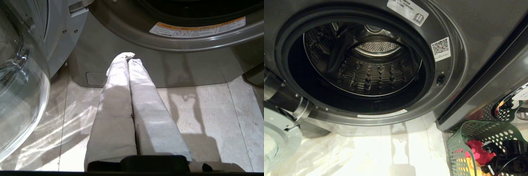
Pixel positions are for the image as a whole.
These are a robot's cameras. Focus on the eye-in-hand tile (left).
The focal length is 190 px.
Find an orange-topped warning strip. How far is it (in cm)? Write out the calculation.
Pixel: (197, 29)
Opposite edges: (149, 31), (244, 25)
Apparent size = sqrt((244 - 149)^2 + (31 - 25)^2) = 95 px
Actual size: about 24.6 cm
Distance = focal length * actual size / apparent size = 190 * 24.6 / 95 = 49.2 cm
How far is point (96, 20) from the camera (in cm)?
40.6
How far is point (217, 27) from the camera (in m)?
0.49
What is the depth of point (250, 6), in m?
0.43
